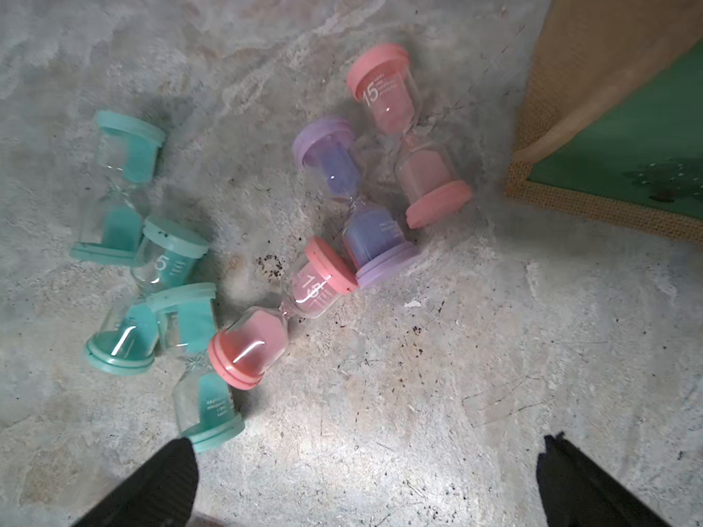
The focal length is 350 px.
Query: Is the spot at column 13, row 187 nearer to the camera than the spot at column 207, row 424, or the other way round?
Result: The spot at column 207, row 424.
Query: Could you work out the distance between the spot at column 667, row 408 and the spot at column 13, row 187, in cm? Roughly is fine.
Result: Looks like 52 centimetres.
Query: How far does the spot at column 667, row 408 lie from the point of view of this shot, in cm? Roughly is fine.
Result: It's 22 centimetres away.
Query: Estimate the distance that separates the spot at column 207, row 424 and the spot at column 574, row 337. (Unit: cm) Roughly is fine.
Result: About 25 centimetres apart.
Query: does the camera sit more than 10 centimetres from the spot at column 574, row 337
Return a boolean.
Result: true
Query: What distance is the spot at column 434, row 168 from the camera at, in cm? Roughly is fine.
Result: 23 centimetres or so.
